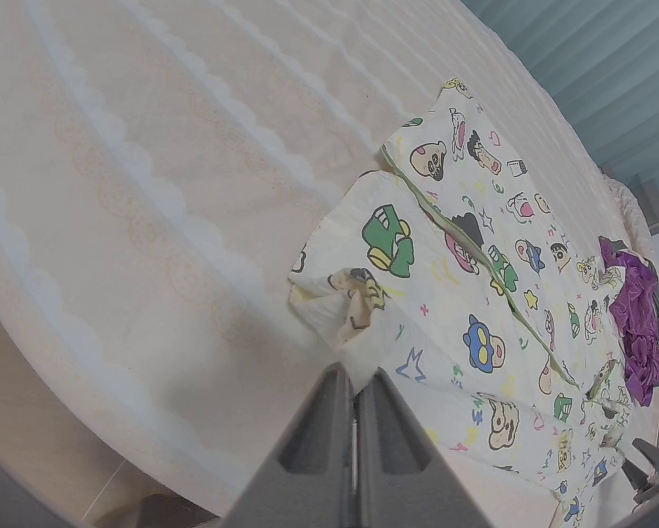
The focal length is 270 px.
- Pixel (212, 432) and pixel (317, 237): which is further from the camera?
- pixel (317, 237)
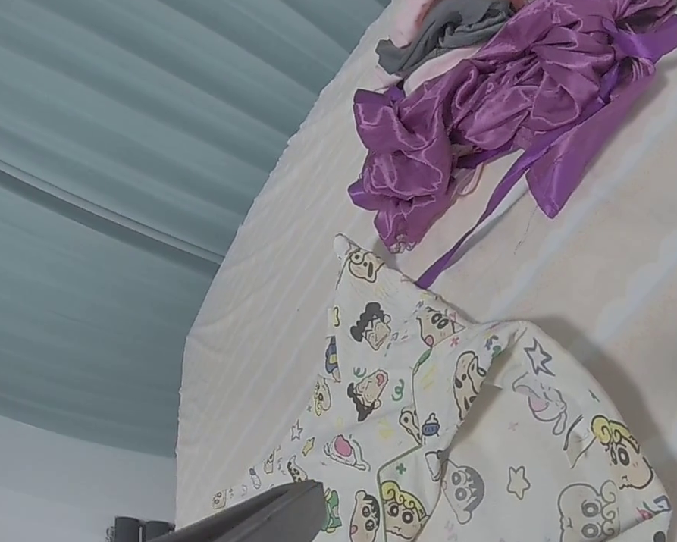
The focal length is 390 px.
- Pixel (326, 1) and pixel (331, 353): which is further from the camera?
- pixel (326, 1)
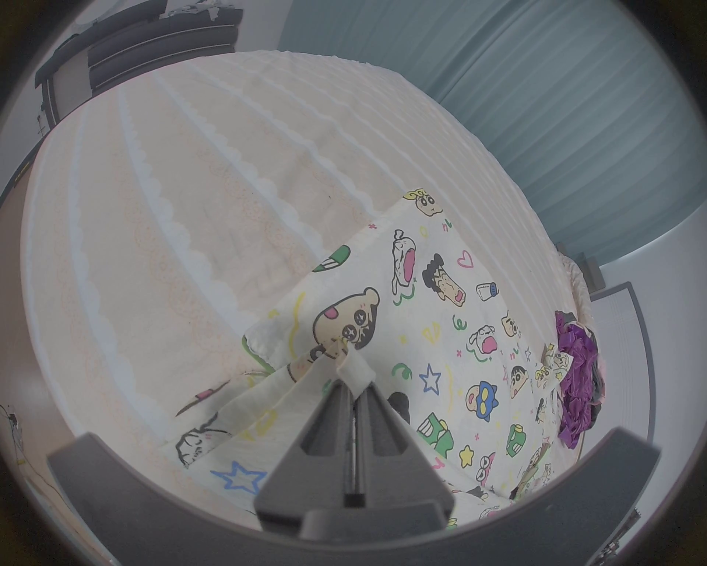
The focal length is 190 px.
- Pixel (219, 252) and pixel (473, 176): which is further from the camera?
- pixel (473, 176)
